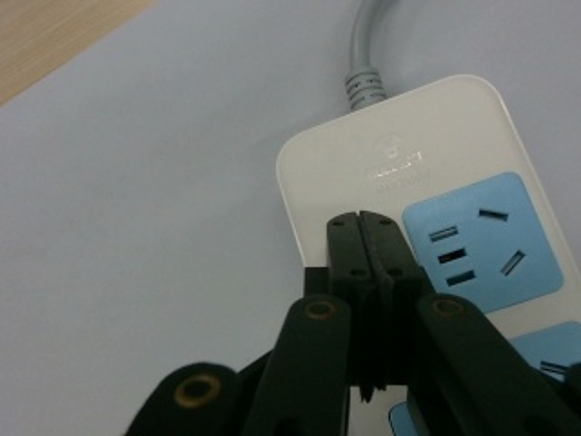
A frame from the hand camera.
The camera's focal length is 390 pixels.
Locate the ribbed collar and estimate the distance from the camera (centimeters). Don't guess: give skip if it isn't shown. (364, 86), 12.7 centimetres
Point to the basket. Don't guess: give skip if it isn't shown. skip
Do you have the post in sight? no
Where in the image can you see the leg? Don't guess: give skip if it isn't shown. skip
